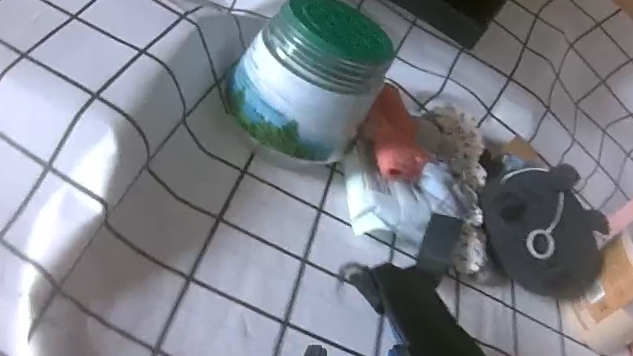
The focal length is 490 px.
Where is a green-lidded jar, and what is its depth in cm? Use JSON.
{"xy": [313, 89], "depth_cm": 23.6}
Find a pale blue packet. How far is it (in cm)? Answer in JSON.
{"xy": [388, 200], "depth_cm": 28.8}
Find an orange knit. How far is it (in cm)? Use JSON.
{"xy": [396, 134], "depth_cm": 29.8}
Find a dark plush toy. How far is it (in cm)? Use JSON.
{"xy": [538, 232], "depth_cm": 28.4}
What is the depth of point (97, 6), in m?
0.215
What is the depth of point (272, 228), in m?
0.250
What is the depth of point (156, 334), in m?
0.184
